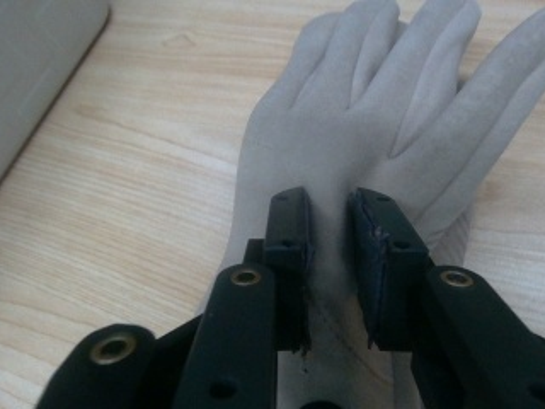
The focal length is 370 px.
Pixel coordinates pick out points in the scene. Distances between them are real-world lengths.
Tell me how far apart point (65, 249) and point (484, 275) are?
0.17 meters

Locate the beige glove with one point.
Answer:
(375, 109)

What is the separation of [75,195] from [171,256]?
64 millimetres

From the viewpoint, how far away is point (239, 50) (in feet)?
0.67

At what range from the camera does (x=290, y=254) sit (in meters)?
0.08

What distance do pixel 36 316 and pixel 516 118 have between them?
20.2 cm

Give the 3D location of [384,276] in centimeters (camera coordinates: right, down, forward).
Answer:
(2.3, 1.5, 7.5)

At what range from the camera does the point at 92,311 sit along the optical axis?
155 mm

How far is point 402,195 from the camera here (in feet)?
0.41

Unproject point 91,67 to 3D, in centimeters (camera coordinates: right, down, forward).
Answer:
(-10.7, -8.1, 22.4)

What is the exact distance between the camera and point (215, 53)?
0.682 ft

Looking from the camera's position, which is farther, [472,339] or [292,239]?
[292,239]

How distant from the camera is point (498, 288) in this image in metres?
0.12

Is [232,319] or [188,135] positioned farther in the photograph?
[188,135]

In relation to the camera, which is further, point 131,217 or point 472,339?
point 131,217

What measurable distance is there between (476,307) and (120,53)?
0.23m

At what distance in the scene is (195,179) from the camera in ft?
0.57

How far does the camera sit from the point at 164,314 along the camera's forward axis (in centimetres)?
14.7
